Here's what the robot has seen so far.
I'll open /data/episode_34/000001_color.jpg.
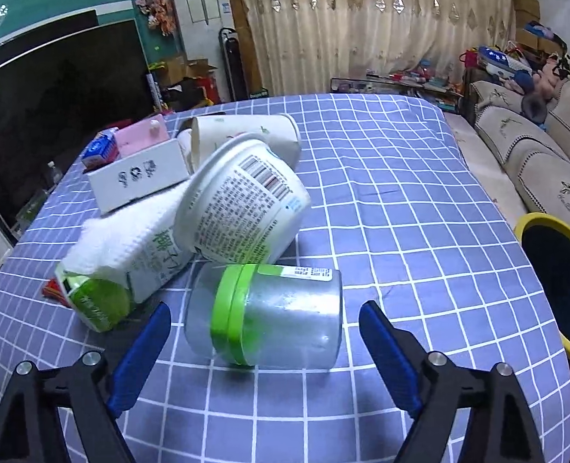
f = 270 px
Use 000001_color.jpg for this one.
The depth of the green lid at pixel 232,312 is 0.107 m.
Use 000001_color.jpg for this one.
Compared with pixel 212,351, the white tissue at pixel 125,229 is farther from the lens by 0.028 m.
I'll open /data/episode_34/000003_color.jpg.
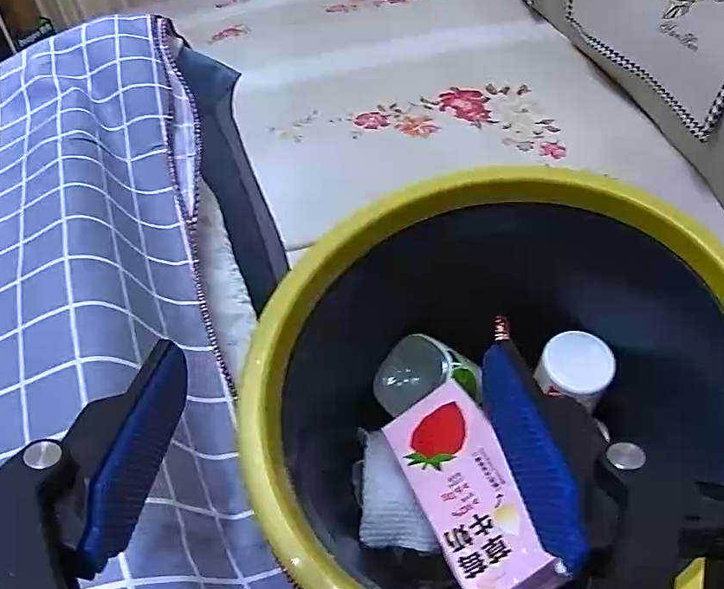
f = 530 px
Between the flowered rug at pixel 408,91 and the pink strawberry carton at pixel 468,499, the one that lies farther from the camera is the flowered rug.
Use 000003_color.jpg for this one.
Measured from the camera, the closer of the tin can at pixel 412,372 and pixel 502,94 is the tin can at pixel 412,372.
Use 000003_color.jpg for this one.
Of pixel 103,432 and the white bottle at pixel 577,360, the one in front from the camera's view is pixel 103,432.
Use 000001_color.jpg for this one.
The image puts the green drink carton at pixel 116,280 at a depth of 0.132 m.
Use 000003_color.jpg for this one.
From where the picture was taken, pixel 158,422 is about 0.097 m away.
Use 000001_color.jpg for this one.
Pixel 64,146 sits 1.080 m from the camera.
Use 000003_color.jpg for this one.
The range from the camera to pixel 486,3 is 1.413 m.
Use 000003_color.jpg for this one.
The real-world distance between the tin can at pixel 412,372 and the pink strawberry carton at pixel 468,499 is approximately 0.094 m.
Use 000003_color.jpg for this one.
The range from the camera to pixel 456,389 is 0.273 m.
